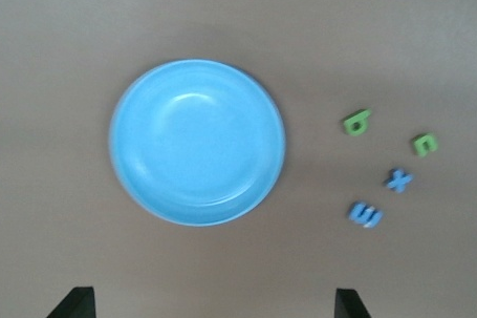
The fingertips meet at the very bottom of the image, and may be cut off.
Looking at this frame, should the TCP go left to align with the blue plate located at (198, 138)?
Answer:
yes
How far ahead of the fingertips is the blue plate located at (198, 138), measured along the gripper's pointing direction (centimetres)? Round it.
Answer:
Something like 33 cm.
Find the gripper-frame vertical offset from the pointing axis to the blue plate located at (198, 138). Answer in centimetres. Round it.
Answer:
Move 6 cm up.
